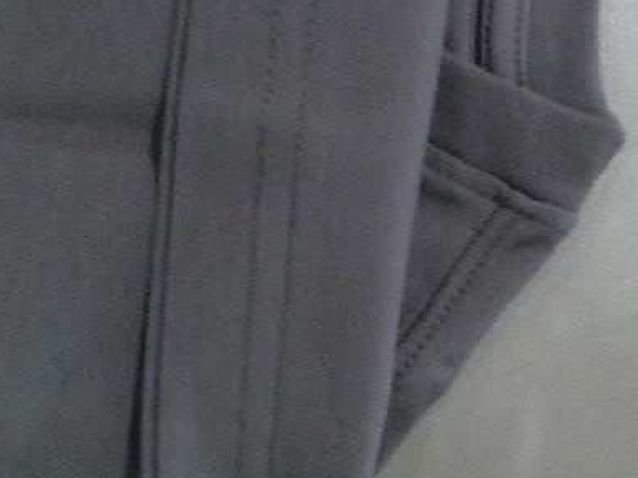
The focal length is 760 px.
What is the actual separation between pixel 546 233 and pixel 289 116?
0.181 ft

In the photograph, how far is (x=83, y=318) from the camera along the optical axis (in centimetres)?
13.7

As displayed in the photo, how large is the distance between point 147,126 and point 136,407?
50 mm

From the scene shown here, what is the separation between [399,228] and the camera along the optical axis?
0.141 metres

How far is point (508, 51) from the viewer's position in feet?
0.468

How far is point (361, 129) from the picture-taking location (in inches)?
5.45

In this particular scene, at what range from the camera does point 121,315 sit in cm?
13.7

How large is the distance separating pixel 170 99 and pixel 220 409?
5.5 cm

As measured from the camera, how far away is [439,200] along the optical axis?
14.4 centimetres

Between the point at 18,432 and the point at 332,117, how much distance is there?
7.7cm

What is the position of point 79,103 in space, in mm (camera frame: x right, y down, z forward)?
(-40, -23, 134)

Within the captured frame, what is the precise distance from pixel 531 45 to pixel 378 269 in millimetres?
52

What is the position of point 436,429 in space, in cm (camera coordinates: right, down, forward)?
(2.3, 3.8, 14.9)

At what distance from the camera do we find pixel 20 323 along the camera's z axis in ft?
0.445

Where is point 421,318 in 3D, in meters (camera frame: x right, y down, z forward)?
(0.020, 0.015, 0.146)

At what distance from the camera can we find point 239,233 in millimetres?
137

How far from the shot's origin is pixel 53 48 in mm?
133

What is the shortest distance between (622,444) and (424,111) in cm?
8.1
